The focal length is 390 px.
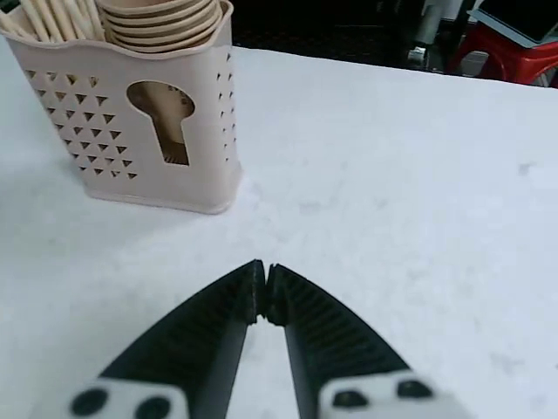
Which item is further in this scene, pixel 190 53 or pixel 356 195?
pixel 356 195

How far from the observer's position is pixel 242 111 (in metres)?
0.47

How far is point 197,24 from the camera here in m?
0.24

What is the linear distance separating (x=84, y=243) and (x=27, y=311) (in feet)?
0.23

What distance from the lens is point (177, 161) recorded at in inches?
13.14

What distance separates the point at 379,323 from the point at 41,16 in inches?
12.97

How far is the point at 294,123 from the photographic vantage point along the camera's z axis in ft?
1.52

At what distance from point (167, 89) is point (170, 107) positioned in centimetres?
1.7

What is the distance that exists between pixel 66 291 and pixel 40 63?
0.590 feet

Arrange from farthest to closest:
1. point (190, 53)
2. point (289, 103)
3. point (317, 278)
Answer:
point (289, 103) → point (317, 278) → point (190, 53)

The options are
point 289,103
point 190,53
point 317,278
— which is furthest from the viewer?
point 289,103

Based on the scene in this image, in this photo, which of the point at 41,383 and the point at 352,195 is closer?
the point at 41,383

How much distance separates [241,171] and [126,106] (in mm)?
138

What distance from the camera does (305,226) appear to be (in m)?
0.37

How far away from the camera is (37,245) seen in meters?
0.36

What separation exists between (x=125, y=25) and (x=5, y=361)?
10.10 inches

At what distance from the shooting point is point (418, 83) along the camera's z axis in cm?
52.2

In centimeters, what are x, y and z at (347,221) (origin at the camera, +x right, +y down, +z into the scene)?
(5.7, 1.1, 37.3)

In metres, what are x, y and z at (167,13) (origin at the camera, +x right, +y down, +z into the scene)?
(-0.069, -0.114, 0.229)

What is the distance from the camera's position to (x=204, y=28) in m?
0.24

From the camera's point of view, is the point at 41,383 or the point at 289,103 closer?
the point at 41,383

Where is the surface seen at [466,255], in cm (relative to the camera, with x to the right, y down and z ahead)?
(15.9, 4.0, 35.0)

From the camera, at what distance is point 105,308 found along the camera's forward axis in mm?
320
